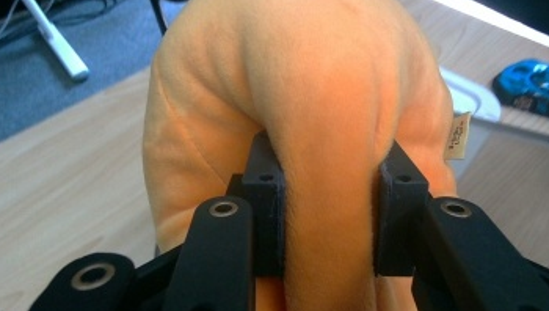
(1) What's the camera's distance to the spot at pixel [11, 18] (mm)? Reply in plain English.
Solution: Its depth is about 1739 millimetres.
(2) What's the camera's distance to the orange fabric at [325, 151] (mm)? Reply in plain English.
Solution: Its depth is about 77 millimetres.
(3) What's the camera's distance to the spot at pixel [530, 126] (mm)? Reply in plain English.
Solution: Its depth is about 355 millimetres.
